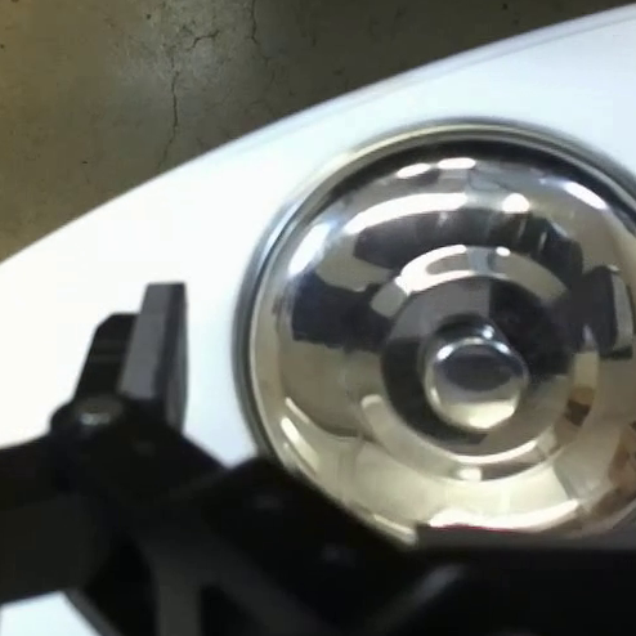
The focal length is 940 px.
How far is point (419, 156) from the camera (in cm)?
18.3
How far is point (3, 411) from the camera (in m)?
0.201
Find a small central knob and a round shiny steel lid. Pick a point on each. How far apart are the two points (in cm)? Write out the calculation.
Small central knob: at (477, 375), depth ≈ 18.0 cm
Round shiny steel lid: at (471, 310), depth ≈ 17.9 cm
Offset across the image ≈ 1.2 cm
Depth offset = 18.0 − 17.9 = 0.1 cm
Total distance = √(offset across the image² + depth offset²) = √(1.2² + 0.1²) = 1.2 cm
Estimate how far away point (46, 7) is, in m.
0.952
